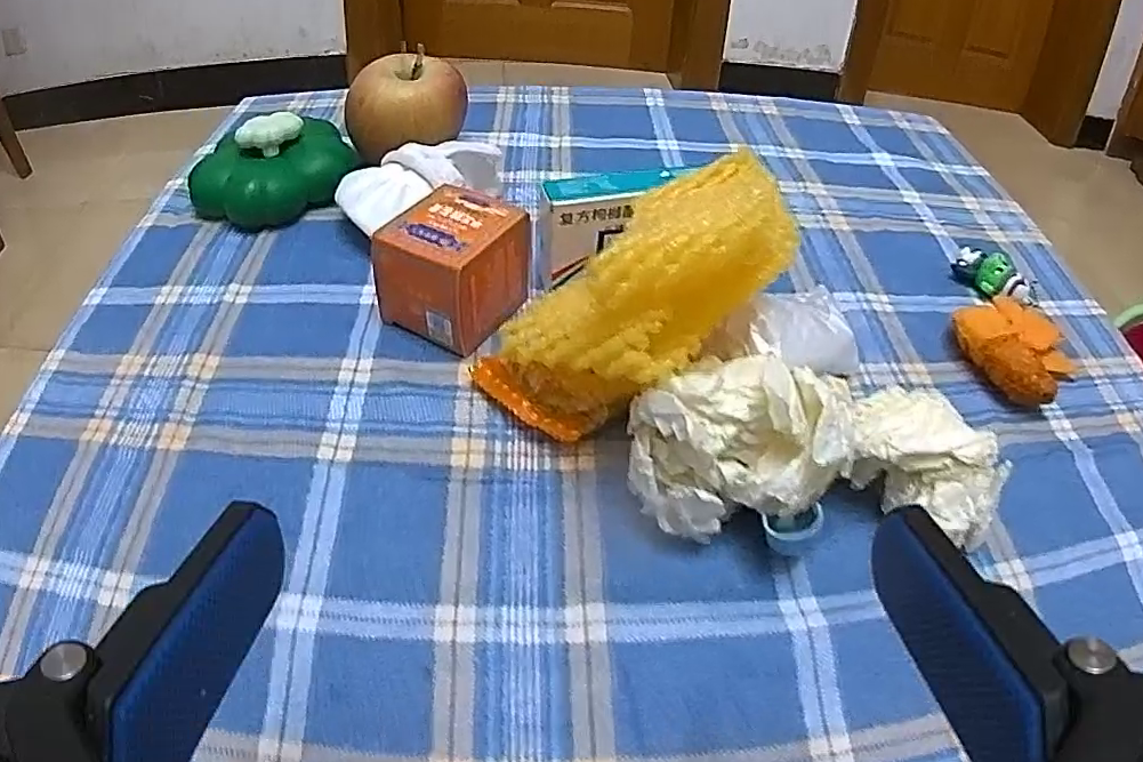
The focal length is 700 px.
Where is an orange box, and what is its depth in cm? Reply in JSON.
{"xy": [452, 282], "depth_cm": 25.3}
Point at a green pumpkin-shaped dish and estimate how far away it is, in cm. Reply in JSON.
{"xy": [267, 168], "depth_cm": 33.5}
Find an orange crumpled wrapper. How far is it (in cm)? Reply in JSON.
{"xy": [1009, 351], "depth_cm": 25.9}
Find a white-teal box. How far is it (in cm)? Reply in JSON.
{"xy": [593, 225], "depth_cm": 28.8}
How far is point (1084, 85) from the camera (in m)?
1.806
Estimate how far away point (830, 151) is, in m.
0.444
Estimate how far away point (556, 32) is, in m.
1.915
